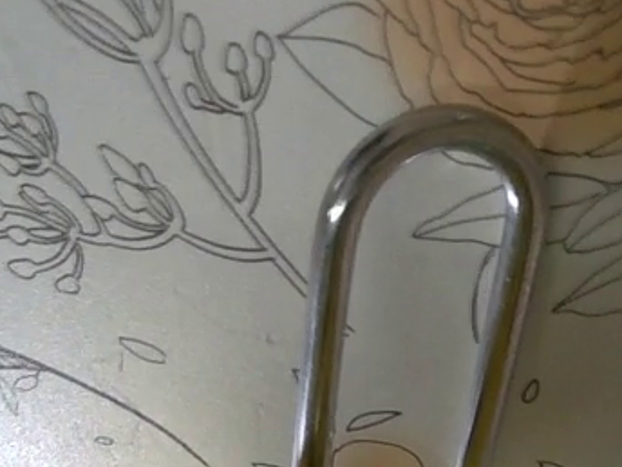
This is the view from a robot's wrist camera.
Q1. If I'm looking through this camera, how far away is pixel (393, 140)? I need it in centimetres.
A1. 7.3 cm

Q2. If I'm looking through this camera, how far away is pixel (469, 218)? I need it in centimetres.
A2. 7.6 cm

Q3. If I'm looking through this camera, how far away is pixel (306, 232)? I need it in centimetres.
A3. 8.2 cm

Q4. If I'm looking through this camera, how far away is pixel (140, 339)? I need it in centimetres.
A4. 9.4 cm

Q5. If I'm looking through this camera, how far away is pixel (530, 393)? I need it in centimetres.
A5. 8.2 cm

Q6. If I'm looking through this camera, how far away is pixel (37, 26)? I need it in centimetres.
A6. 8.0 cm

